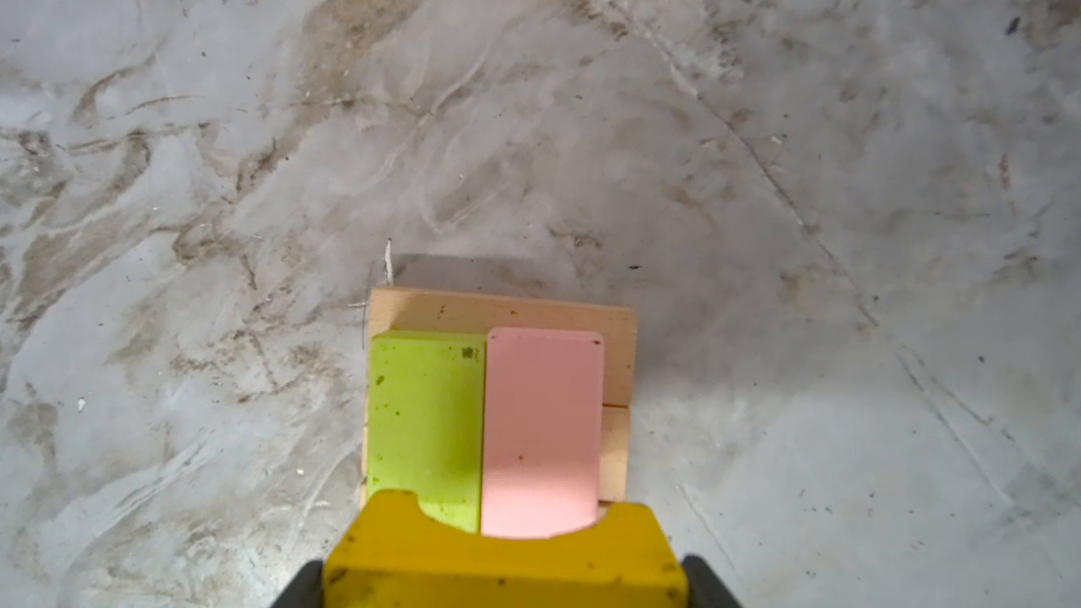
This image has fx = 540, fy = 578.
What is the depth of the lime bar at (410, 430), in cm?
13.8
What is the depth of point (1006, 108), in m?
0.15
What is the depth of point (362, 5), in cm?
16.6
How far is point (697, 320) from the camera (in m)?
0.16
